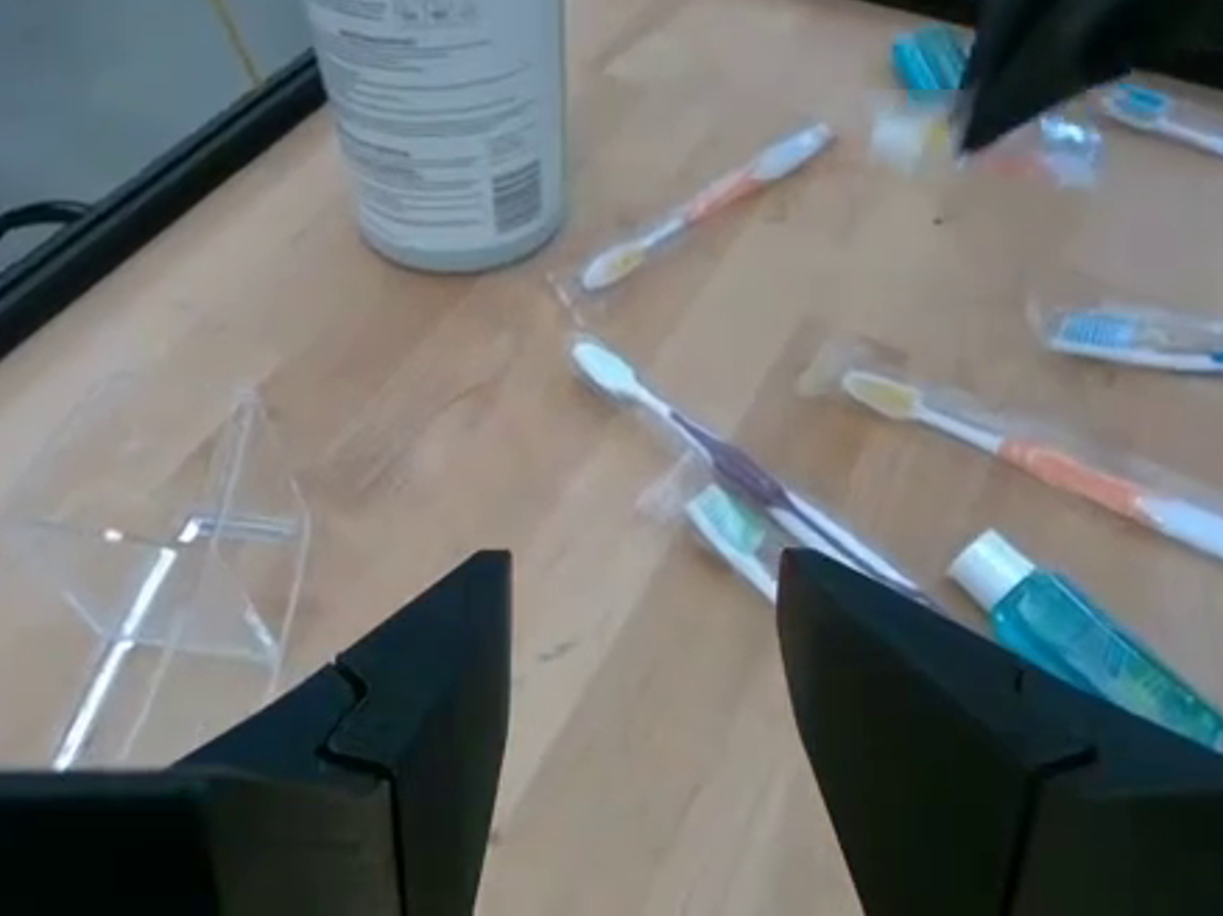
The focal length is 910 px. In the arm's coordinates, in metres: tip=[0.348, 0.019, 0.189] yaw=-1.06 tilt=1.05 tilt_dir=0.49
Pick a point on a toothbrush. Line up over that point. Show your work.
Toothbrush: at (1185, 523)
Where the gripper would land: below the image
Gap right in the image ≈ 0.226 m
Gap up in the image ≈ 0.128 m
Image right, in the arm's axes = (cos(yaw), sin(yaw)) = (cos(-1.06), sin(-1.06)) = (0.489, -0.872)
Image up, in the arm's axes = (-sin(yaw), cos(yaw)) = (0.872, 0.489)
Move = gap right × image right + gap up × image up = 0.226 × (0.489, -0.872) + 0.128 × (0.872, 0.489) = (0.222, -0.134) m
Goal = tip + move = (0.348, 0.019) + (0.222, -0.134) = (0.570, -0.115) m
Length of the move = √(0.222² + (-0.134)²) = 0.259 m
Lined up already (within 0.02 m)? 0.259 ≥ 0.02, so no
